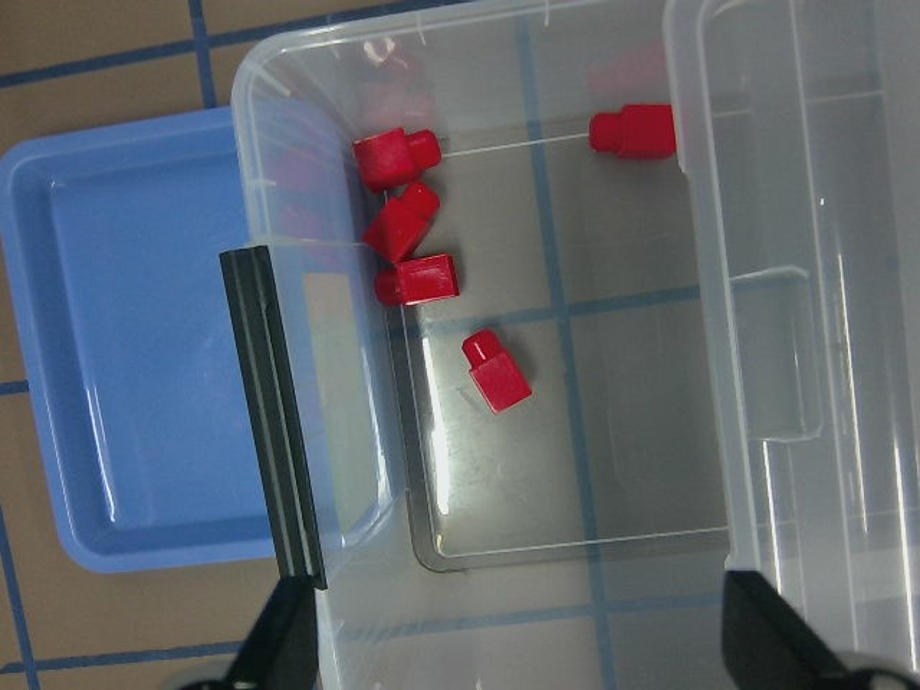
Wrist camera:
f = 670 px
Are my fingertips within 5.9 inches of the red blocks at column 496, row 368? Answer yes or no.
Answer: No.
